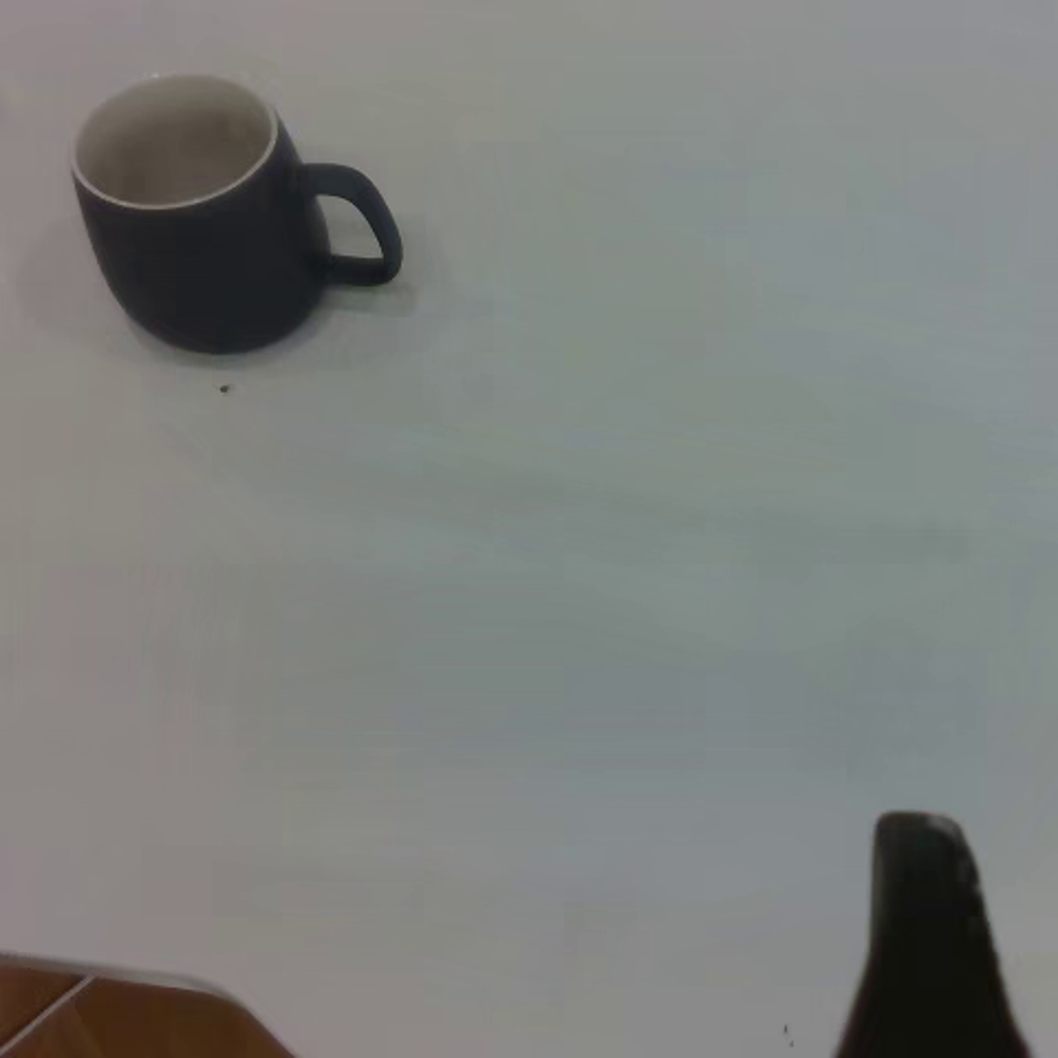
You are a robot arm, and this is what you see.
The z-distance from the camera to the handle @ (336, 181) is 547 millimetres.
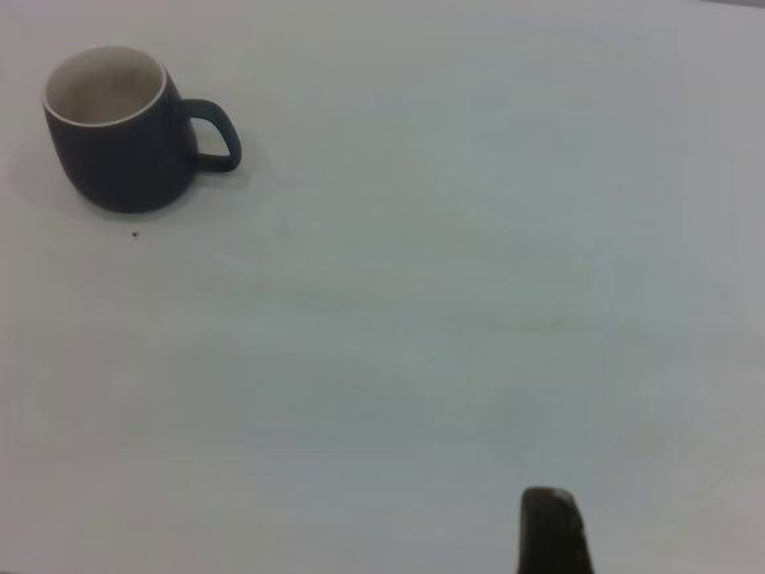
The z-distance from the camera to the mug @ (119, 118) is 552 millimetres.
